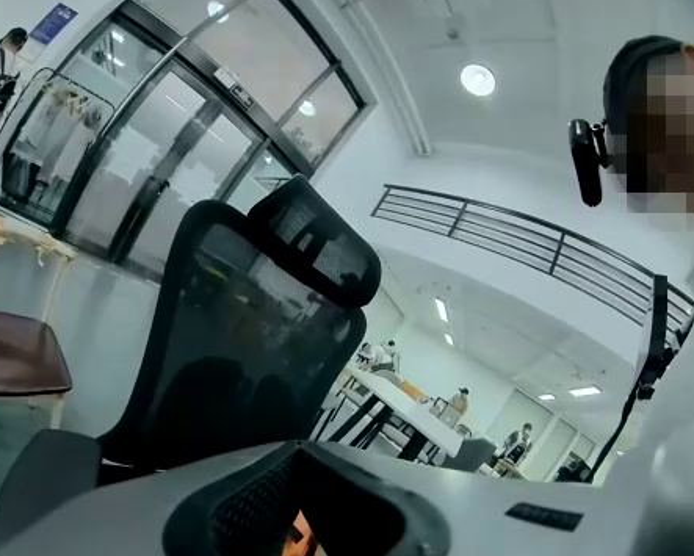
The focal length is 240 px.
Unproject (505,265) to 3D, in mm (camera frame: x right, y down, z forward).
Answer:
(2027, -212, 2893)

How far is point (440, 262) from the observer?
3.310 m

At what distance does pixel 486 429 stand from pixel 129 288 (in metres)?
8.842

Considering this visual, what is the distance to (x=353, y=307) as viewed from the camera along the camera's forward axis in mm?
607

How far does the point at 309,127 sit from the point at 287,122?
1.329 feet

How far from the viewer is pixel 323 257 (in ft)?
1.719

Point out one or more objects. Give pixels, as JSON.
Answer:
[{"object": "black mesh office chair", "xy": [248, 351]}, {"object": "glass partition", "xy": [141, 154]}]

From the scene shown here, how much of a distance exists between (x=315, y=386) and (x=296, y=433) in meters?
0.134

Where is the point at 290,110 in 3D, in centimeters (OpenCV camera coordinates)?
(-72.1, -248.6, 314.3)

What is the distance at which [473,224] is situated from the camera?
347.0 cm

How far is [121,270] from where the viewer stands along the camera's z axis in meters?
2.068

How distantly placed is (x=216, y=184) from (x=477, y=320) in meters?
5.121

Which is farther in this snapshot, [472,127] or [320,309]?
[472,127]

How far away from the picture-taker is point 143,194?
6.796ft

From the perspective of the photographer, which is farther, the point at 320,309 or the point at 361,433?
the point at 361,433

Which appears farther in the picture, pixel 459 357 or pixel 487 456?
pixel 459 357

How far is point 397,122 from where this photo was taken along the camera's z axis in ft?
14.001

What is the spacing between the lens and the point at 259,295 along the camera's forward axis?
0.440 m
